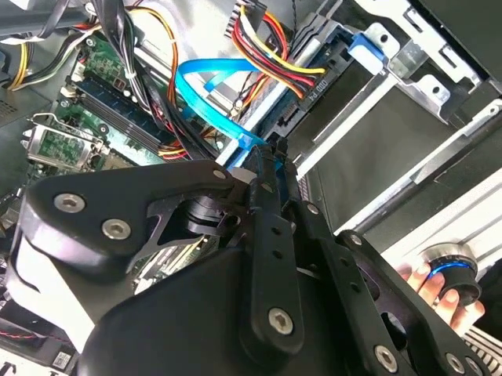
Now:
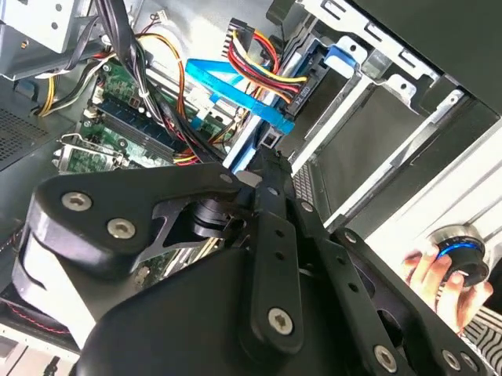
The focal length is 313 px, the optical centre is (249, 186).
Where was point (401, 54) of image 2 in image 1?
[442, 50]
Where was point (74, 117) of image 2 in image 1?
[50, 95]
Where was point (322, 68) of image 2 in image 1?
[344, 60]
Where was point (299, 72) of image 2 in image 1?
[313, 63]
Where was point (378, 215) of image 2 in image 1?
[389, 235]
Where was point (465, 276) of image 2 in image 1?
[460, 295]
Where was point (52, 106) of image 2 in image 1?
[25, 79]
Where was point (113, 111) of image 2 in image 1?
[94, 92]
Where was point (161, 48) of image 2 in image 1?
[155, 25]
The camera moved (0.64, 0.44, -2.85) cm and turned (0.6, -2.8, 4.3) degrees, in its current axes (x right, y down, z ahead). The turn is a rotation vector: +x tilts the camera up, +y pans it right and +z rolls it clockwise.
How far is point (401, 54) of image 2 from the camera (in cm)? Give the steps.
Same point in image 1: (442, 50)
Lens distortion: small
With the camera's turn undone = (442, 50) rotated by (-0.6, 2.8, -4.3) degrees = (452, 35)
Disparity in x = 452 - 401 = 51 px
Pixels from centre = 452 - 249 = 203 px
Depth = (focal length * move right - pixels from centre * move ahead) / disparity = (313 * 0.64 - 203 * (-2.85)) / 51 = (200.32 - (-578.55)) / 51 = 778.87 / 51 = 15.3 cm
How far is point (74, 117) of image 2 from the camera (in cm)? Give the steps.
Same point in image 1: (50, 95)
Lens distortion: small
With the camera's turn undone = (50, 95) rotated by (-0.6, 2.8, -4.3) degrees = (65, 115)
Disparity in x = 65 - 74 = -9 px, too small to triangulate
Depth ≈ 36.0 cm
